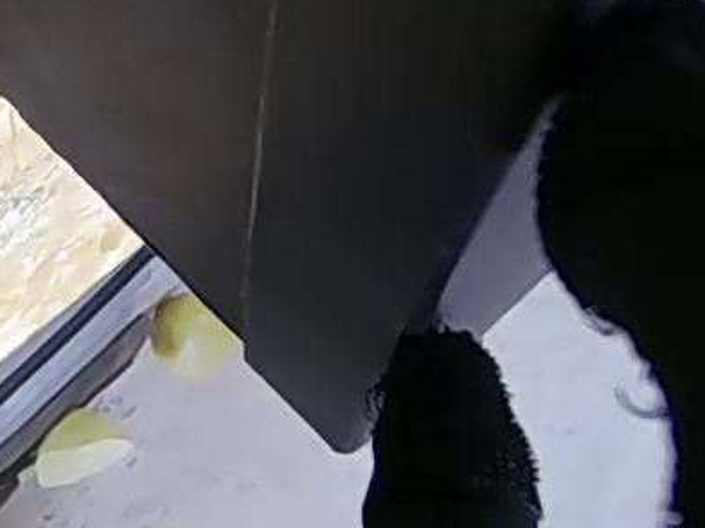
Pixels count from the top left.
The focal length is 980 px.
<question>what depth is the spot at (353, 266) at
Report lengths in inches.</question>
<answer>roughly 5.7 inches</answer>
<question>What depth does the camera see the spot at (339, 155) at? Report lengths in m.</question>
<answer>roughly 0.127 metres</answer>
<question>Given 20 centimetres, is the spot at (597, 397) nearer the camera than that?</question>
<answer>no</answer>
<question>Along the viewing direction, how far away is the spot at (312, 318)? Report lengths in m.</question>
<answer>roughly 0.171 metres</answer>
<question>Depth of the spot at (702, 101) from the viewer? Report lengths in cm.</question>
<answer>roughly 8.1 centimetres</answer>
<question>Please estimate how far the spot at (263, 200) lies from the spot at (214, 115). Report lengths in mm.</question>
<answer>roughly 16 millimetres</answer>
